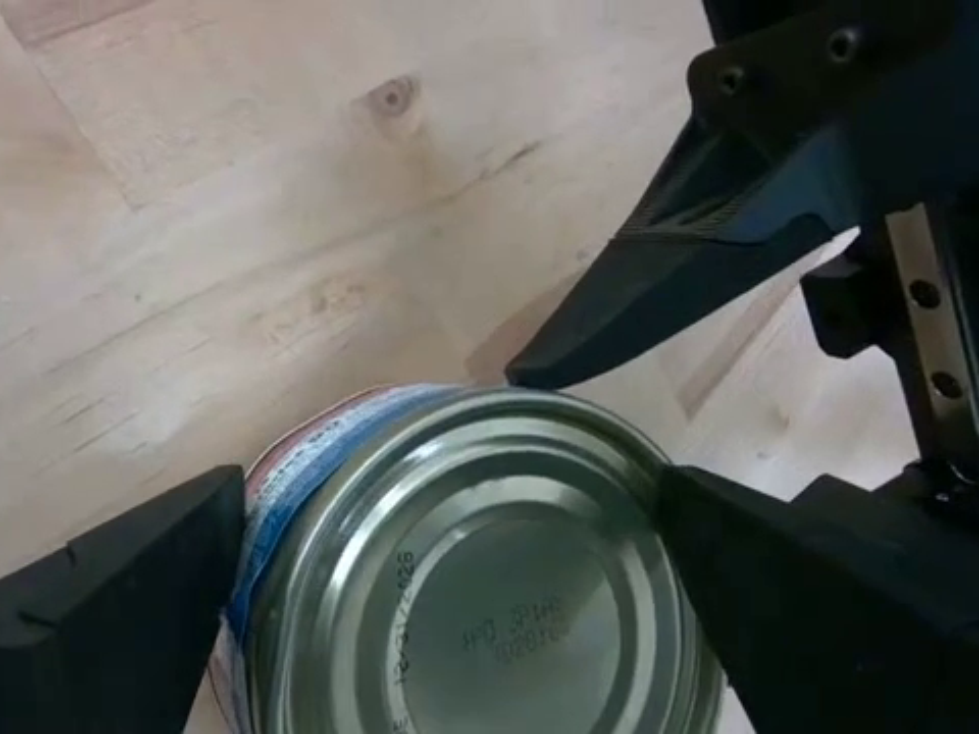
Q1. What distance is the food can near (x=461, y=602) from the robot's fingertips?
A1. 2 centimeters

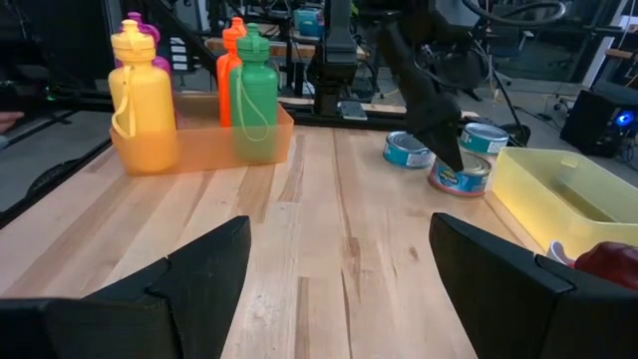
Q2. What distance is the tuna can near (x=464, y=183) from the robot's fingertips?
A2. 41 centimeters

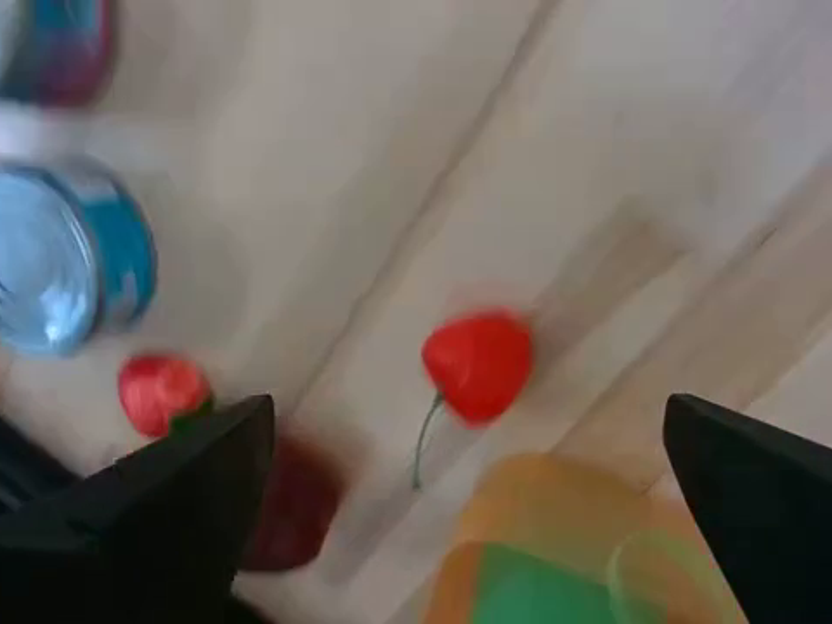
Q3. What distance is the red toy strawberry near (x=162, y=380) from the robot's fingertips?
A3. 20 centimeters

